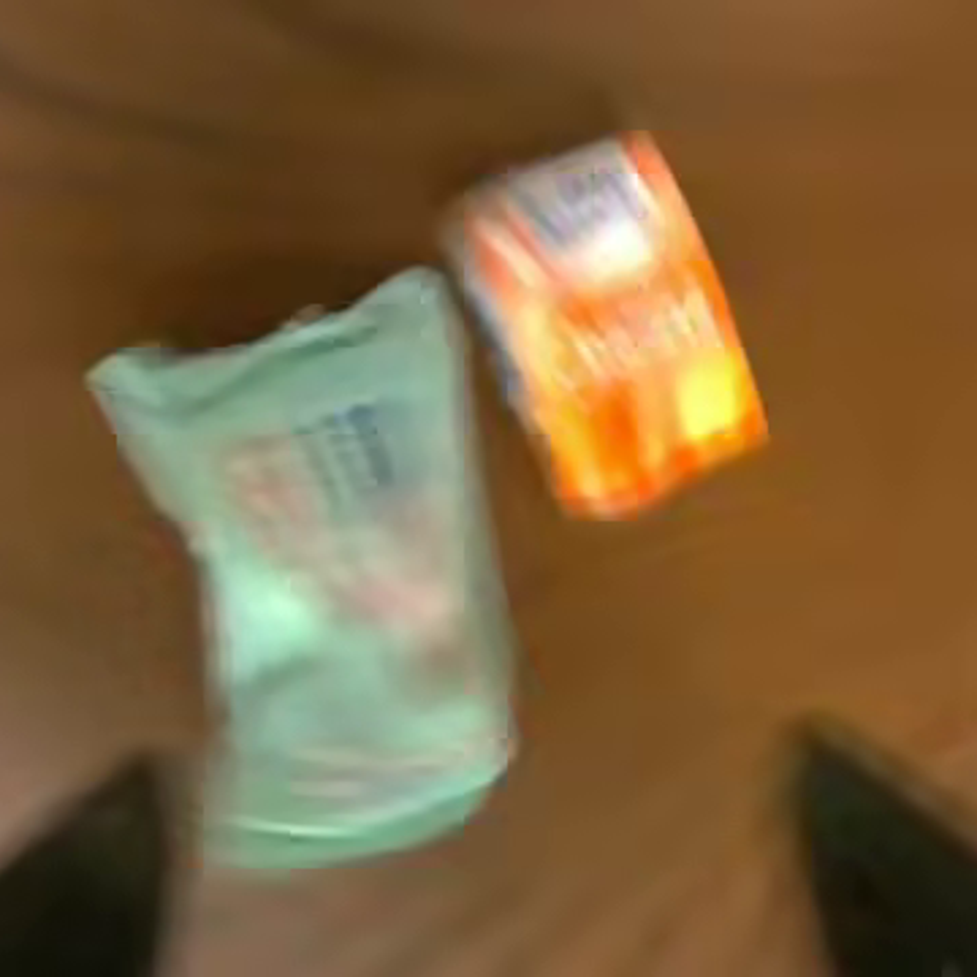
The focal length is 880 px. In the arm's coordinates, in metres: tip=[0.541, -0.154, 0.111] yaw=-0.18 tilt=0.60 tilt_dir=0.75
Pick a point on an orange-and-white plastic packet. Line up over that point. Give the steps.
Orange-and-white plastic packet: at (576, 245)
Where the gripper would land: (266, 651)
Gap right in the image: about 0.061 m
Gap up in the image: about 0.092 m
Image right, in the arm's axes = (cos(yaw), sin(yaw)) = (cos(-0.18), sin(-0.18)) = (0.984, -0.179)
Image up, in the arm's axes = (-sin(yaw), cos(yaw)) = (0.179, 0.984)
Move = gap right * image right + gap up * image up = 0.061 * (0.984, -0.179) + 0.092 * (0.179, 0.984) = (0.076, 0.080) m
Goal = tip + move = (0.541, -0.154) + (0.076, 0.080) = (0.617, -0.074) m
Length of the move = sqrt(0.076^2 + 0.080^2) = 0.110 m
Lined up already (within 0.02 m)? 0.110 >= 0.02, so no
